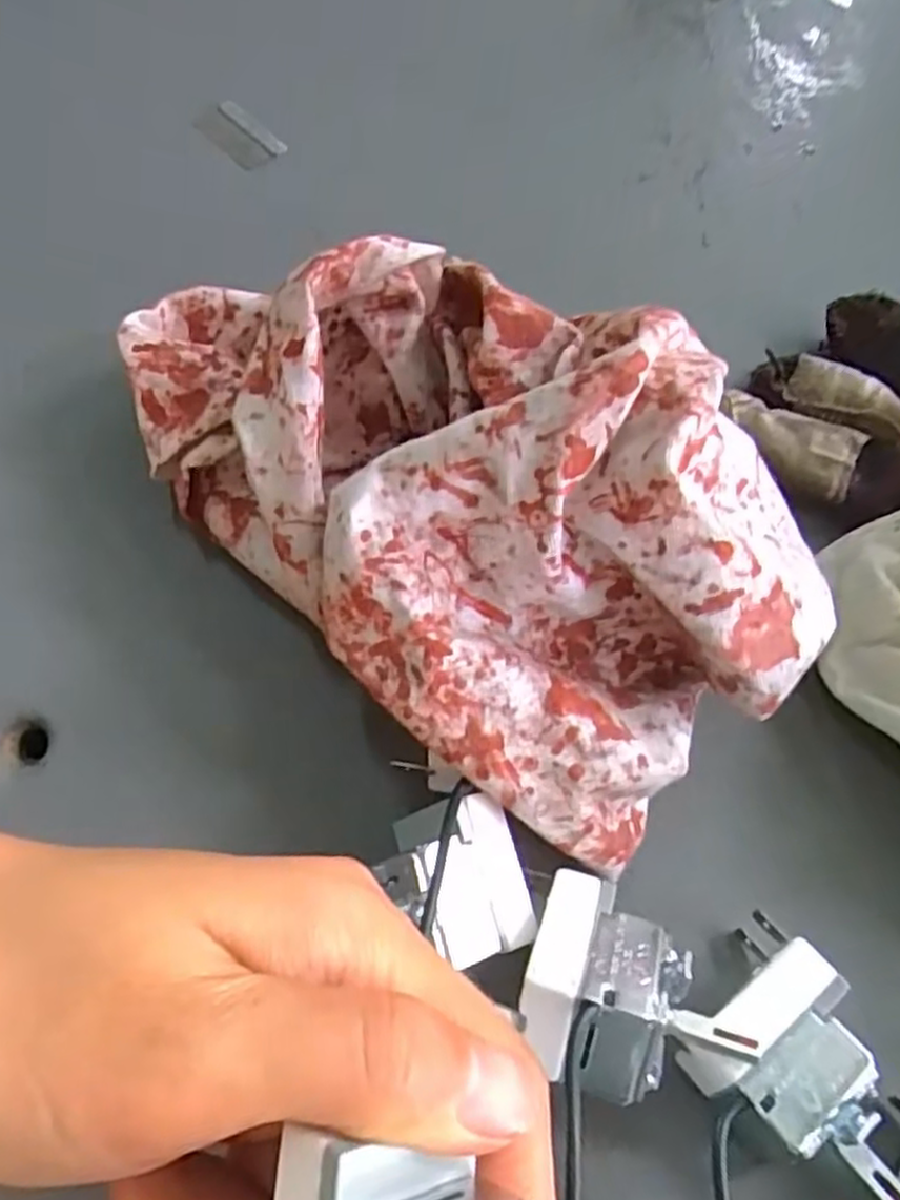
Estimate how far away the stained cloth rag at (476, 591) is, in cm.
20.3
